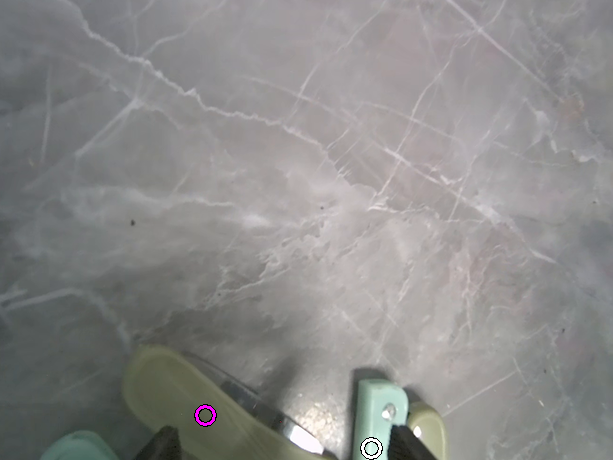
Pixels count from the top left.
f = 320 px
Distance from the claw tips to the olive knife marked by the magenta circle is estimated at 3.6cm.
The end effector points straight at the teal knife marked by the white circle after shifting 3.4cm right and 3.6cm down.
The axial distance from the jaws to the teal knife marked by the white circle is 2.2cm.
